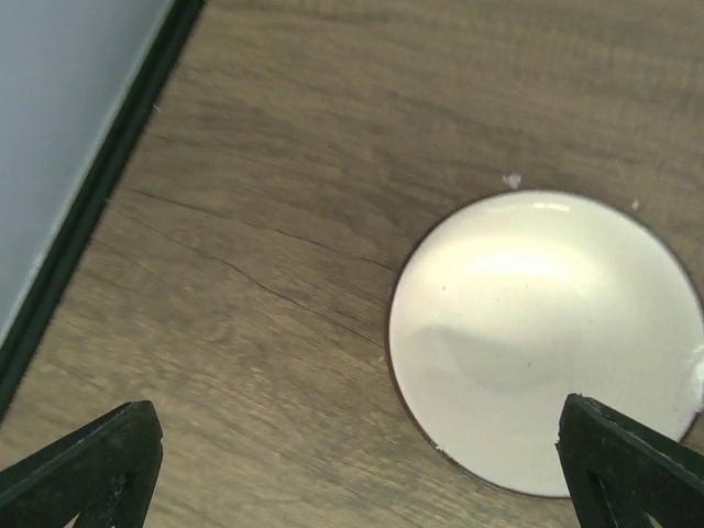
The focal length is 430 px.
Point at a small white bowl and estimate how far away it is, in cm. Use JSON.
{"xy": [539, 297], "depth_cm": 19.8}
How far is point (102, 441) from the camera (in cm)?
7.4
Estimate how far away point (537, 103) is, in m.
0.24
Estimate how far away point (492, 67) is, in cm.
24.3
